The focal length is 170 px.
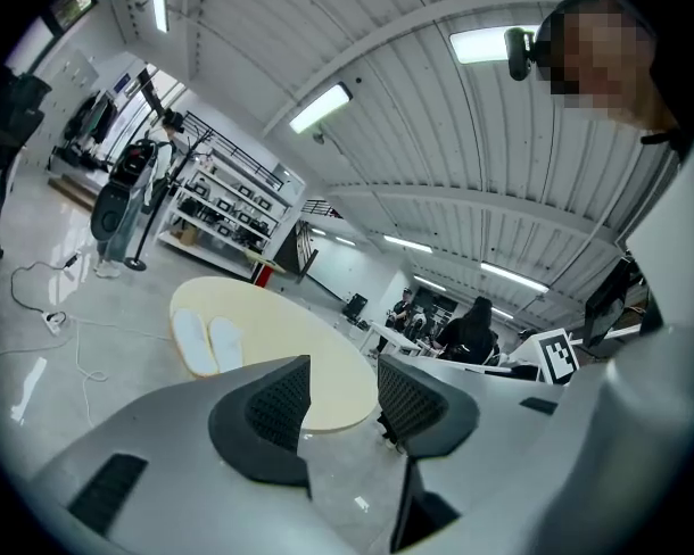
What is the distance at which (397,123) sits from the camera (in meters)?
1.54

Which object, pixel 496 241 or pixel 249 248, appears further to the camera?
pixel 249 248

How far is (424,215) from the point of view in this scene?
9.970 feet

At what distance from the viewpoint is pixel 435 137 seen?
1458 mm

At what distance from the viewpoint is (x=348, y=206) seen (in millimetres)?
4555

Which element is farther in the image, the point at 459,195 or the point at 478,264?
the point at 478,264

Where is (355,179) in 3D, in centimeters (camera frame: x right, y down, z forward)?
(17.5, -197.5, 316.2)

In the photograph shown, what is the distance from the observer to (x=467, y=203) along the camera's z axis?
1.88 meters

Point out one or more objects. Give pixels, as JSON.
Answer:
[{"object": "slippers", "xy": [191, 339]}]

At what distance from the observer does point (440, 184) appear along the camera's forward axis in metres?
2.11

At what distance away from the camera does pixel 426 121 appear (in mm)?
1328

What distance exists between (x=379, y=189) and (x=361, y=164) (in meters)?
0.55

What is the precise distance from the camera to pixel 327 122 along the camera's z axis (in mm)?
1989

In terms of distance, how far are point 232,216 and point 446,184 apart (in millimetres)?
3559

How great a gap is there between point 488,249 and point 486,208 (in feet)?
4.45

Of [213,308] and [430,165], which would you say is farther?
[430,165]

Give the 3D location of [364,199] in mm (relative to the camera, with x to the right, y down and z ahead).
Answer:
(409, -1793, 3735)

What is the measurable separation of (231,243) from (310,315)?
2.52 m
